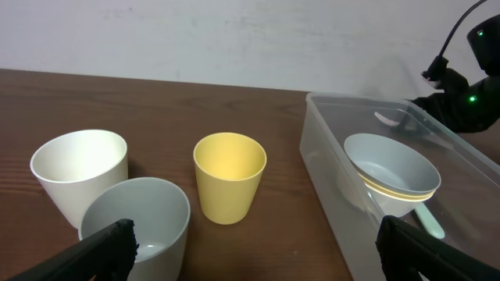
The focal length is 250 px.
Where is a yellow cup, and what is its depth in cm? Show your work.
Pixel: (230, 156)
Opposite edges: (230, 133), (230, 223)
Size in pixels = 223 - 133 = 90 px
Real size ≈ 10.2 cm
Distance from the camera = focal length · real size / size in pixels = 250 · 10.2 / 90 = 28.3 cm
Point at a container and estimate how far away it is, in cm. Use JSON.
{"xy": [462, 205], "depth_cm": 31.0}
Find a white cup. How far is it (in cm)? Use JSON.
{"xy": [79, 164], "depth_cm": 26.6}
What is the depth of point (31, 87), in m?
0.479
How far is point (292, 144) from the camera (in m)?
0.442
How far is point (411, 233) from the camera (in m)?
0.074
